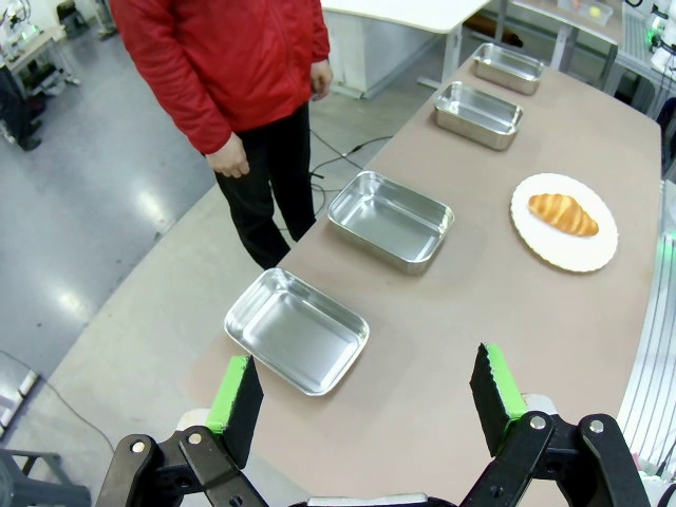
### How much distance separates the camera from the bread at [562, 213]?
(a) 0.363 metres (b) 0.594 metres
b

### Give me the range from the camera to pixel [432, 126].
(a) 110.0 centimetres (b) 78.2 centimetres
b

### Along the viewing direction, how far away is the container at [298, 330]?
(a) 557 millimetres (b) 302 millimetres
a

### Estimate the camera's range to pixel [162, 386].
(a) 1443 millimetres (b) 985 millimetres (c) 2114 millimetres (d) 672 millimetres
a

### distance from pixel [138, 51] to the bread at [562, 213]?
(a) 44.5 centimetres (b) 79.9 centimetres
b

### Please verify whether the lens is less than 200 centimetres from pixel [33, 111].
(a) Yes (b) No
b

